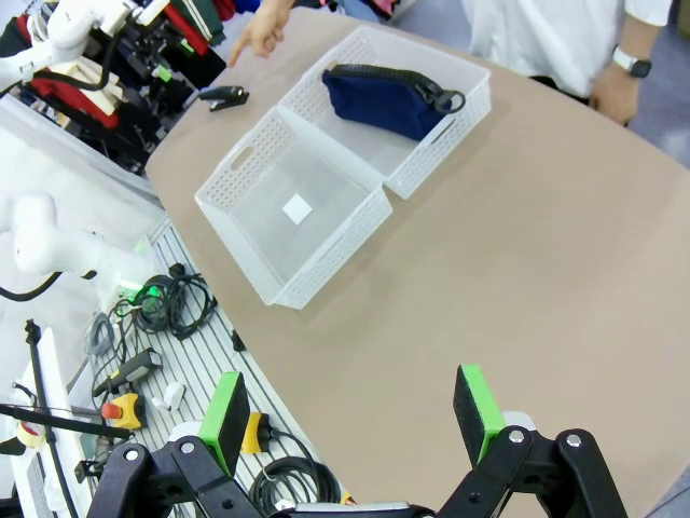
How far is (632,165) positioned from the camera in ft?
1.305

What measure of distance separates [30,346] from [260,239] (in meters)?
1.050

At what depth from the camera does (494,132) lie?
1.661 ft

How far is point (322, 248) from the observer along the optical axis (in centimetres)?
47.8

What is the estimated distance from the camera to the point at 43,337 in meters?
1.030

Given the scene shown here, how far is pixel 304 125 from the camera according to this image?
576 mm

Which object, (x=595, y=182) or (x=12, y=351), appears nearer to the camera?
(x=595, y=182)

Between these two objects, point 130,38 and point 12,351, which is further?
point 12,351

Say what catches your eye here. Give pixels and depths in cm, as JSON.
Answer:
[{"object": "pouch", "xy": [383, 100], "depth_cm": 53.8}, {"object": "paper-like label", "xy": [297, 208], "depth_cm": 61.9}]

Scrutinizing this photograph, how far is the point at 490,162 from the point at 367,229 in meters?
0.192

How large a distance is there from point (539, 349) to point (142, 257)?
95.5 centimetres

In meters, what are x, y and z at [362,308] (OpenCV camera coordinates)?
(0.022, 0.053, 0.508)

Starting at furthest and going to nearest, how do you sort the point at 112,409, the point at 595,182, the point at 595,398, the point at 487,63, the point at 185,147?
1. the point at 185,147
2. the point at 112,409
3. the point at 487,63
4. the point at 595,182
5. the point at 595,398

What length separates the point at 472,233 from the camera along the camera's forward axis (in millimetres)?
474

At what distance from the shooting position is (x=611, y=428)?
1.058ft

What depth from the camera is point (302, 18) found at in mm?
851

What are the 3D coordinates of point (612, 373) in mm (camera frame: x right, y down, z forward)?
(287, 115, 343)

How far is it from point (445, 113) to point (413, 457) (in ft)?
1.374
